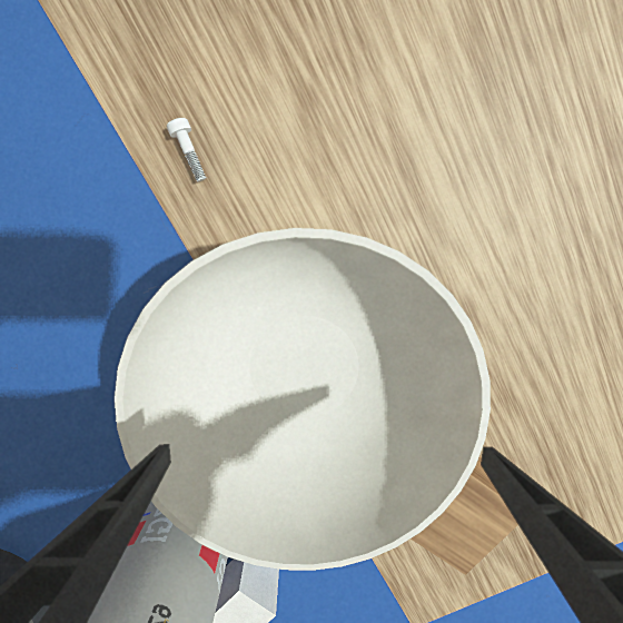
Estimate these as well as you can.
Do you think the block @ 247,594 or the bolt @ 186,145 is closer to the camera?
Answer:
the bolt
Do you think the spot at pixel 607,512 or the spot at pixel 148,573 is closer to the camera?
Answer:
the spot at pixel 148,573
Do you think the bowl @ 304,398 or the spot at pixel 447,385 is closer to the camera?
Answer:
the spot at pixel 447,385
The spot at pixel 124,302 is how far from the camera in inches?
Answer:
7.4 in
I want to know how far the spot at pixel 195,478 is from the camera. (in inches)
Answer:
6.7 in
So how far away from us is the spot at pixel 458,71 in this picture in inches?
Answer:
6.5 in
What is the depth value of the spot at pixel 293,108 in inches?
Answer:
6.6 in
